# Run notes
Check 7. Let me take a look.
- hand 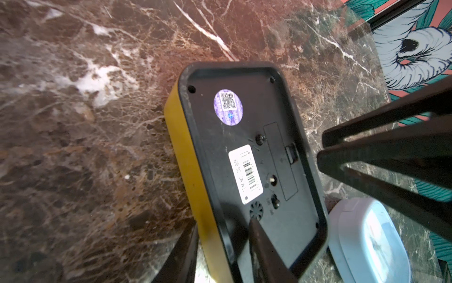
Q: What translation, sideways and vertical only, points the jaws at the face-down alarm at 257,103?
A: Right: 27 mm / up: 55 mm.
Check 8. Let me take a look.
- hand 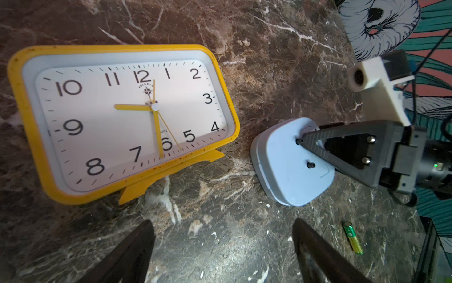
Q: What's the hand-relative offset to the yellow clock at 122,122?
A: Left: 78 mm / up: 42 mm / forward: 53 mm.
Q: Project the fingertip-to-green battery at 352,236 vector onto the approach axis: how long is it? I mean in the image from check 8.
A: 106 mm.
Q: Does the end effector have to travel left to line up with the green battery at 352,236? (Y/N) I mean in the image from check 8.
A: N.
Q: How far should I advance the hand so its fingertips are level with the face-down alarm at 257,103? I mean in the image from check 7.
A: 57 mm.
